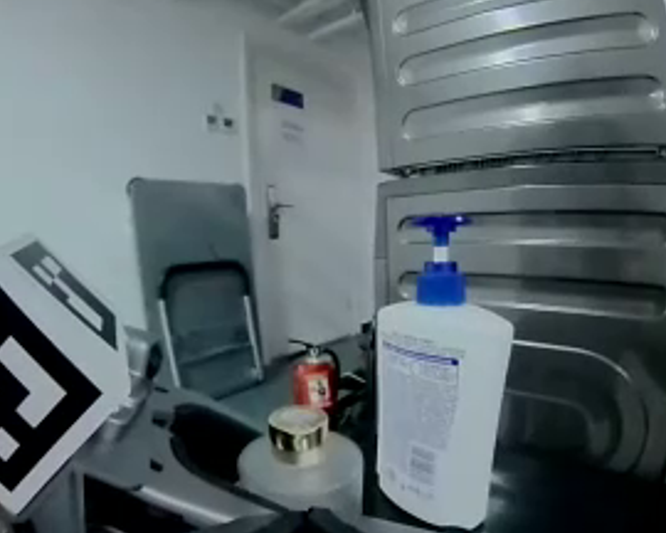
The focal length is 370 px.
> Estimate depth: the bottle seen at (297,452).
15 cm
> Check which of the point at (467,112) and the point at (371,104) is farther from the camera.
the point at (371,104)
> Hey, which is nearer the camera, the point at (144,418) or the point at (107,193)?
the point at (144,418)
> The point at (521,208) — depth?
51 cm
> Depth of the point at (287,304) from the viewer?
241 cm
> What's the distance to the point at (339,344) from the camera position?
272 cm
